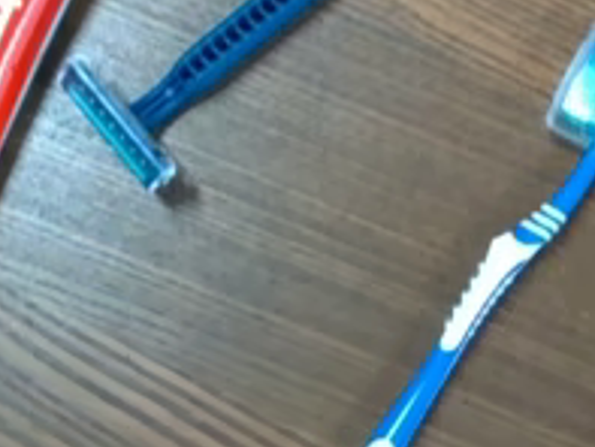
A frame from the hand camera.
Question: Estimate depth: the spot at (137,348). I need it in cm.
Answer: roughly 28.5 cm

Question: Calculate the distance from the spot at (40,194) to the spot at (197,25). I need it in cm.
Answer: roughly 6.8 cm

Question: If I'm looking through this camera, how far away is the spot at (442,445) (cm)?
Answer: roughly 27.8 cm

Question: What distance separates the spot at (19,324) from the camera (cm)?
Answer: roughly 28.7 cm

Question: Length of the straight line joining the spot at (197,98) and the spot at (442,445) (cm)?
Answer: roughly 12.4 cm

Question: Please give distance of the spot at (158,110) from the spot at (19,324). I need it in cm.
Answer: roughly 7.4 cm

